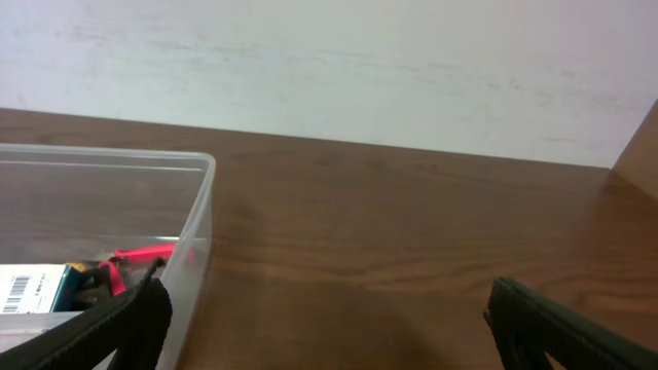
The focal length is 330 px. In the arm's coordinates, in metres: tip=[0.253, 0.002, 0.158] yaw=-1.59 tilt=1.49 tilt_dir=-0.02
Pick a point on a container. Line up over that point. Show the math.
Container: at (95, 200)
Going straight down, the gripper lands: below the picture
Gap right in the picture ≈ -0.230 m
Gap up in the picture ≈ 0.219 m
Picture right, in the arm's axes = (cos(yaw), sin(yaw)) = (cos(-1.59), sin(-1.59)) = (-0.019, -1.000)
Picture up, in the arm's axes = (-sin(yaw), cos(yaw)) = (1.000, -0.019)
Move = gap right × picture right + gap up × picture up = -0.230 × (-0.019, -1.000) + 0.219 × (1.000, -0.019) = (0.223, 0.226) m
Goal = tip + move = (0.253, 0.002) + (0.223, 0.226) = (0.476, 0.228) m
Distance to move = √(0.223² + 0.226²) = 0.317 m
Lined up already (within 0.02 m)? 0.317 ≥ 0.02, so no
